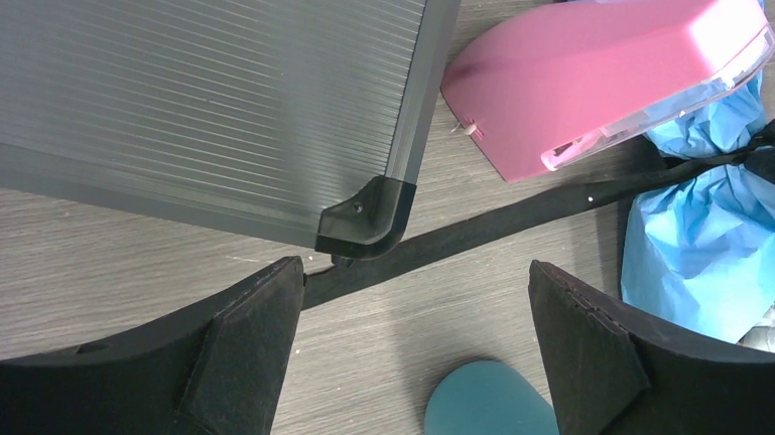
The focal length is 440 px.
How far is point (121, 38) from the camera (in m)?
0.201
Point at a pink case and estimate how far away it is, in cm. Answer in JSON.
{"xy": [554, 80], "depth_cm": 24.3}
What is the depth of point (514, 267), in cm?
38.0
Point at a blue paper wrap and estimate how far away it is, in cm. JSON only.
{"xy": [729, 246], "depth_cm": 33.6}
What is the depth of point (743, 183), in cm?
33.3
